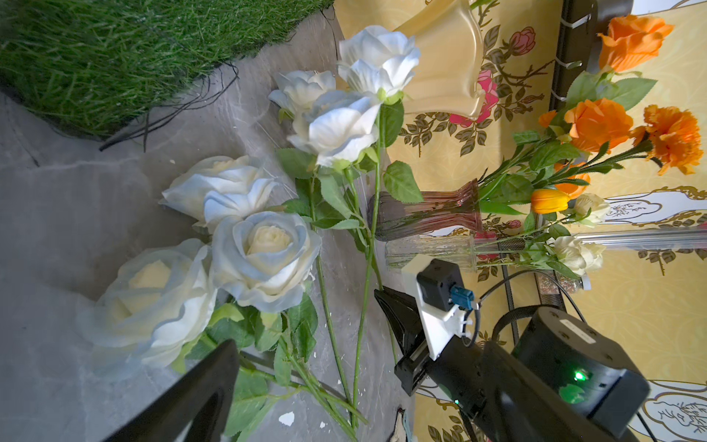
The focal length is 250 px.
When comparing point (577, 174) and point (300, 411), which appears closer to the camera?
point (300, 411)

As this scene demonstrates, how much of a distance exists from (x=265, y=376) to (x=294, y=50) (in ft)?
1.247

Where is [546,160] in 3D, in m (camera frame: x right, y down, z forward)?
(0.277, -0.074, 0.357)

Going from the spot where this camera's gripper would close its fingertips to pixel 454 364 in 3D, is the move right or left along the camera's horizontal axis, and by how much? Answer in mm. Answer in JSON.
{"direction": "right", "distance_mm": 98}

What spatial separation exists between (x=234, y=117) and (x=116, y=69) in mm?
99

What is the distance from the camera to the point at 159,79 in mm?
177

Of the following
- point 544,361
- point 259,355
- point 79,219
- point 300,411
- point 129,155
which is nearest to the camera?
point 79,219

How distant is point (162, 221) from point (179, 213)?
0.013 m

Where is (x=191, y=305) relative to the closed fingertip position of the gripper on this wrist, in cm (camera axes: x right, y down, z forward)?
(-9.5, -0.1, 4.7)

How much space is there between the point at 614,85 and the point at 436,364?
0.409 m

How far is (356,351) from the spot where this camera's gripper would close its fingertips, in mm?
348

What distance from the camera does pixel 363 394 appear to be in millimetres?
429

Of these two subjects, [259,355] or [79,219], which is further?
[259,355]

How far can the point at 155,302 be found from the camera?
137mm

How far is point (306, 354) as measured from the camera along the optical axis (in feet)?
0.896

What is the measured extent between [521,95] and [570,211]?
0.891ft

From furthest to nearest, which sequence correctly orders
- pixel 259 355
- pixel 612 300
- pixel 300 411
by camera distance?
1. pixel 612 300
2. pixel 300 411
3. pixel 259 355

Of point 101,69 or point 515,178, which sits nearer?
point 101,69

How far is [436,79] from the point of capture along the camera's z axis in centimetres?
27.9

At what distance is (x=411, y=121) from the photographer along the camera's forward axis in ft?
2.150

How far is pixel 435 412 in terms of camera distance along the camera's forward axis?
720 millimetres

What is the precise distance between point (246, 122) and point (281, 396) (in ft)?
0.900

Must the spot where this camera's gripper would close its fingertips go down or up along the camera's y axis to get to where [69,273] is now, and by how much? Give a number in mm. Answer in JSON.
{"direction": "up", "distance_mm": 19}

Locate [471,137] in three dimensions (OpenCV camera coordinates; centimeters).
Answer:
(31.0, -19.2, 65.7)

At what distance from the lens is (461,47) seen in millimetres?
253

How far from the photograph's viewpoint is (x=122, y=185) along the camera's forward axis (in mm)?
164

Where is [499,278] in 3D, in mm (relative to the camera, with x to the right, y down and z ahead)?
(507, 211, 866)
